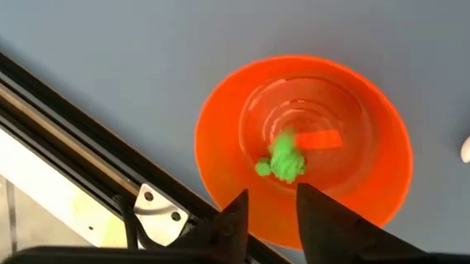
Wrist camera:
Estimate the distance from the fingertips to the green trinket. (Unit: centimetres)
My estimate: 7.6 cm.

Estimate the distance from the fingertips to the orange bowl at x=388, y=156. (Unit: centimetres)
My estimate: 8.4 cm.

